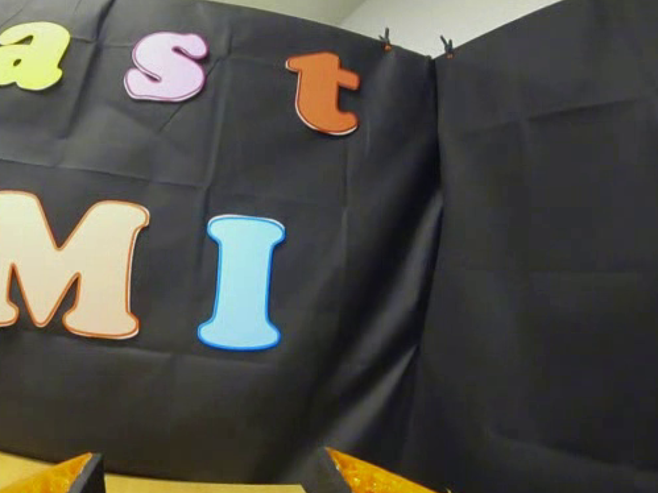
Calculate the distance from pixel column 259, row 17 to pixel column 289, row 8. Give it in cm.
177.0 cm

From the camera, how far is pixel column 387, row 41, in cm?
116.7 cm

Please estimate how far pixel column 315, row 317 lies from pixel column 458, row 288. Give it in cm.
34.2 cm

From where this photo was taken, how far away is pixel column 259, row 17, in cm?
104.2 cm

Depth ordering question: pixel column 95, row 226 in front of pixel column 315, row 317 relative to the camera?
yes

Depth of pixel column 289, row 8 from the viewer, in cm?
244.8 cm

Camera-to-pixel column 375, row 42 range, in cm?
115.0 cm

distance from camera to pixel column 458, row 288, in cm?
95.4 cm

